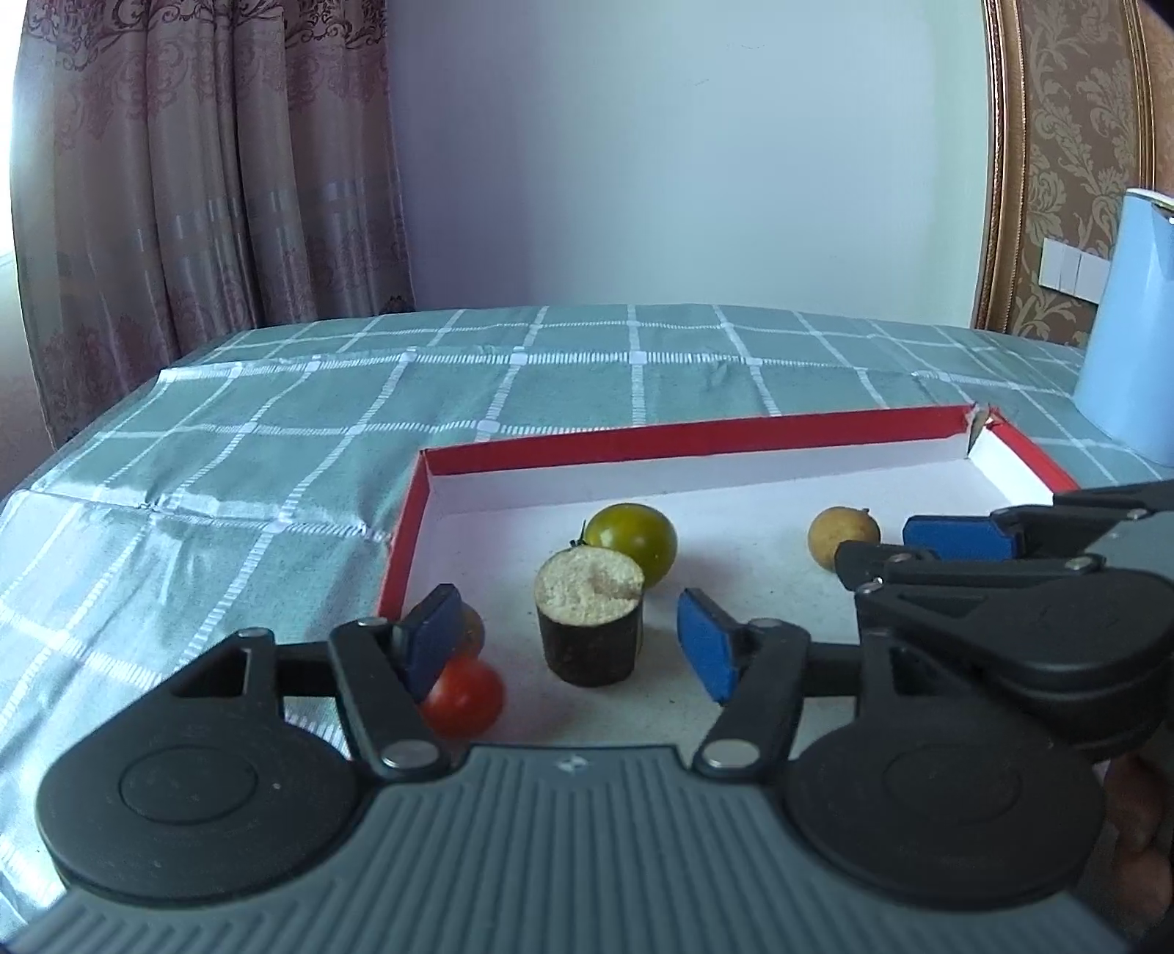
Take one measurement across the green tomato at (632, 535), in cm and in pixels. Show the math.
Actual size ≈ 3.4 cm
Edge pixels: (599, 511), (672, 565)
Size in pixels = √((672 - 599)² + (565 - 511)²) = 91 px
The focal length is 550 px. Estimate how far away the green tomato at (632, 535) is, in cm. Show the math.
Distance from the camera = focal length × actual size / size in pixels = 550 × 3.4 / 91 = 20.5 cm
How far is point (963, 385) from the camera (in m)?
0.376
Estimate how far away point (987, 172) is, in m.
0.646
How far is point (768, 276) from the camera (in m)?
0.962
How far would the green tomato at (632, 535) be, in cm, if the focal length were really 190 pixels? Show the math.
Distance from the camera = focal length × actual size / size in pixels = 190 × 3.4 / 91 = 7.1 cm
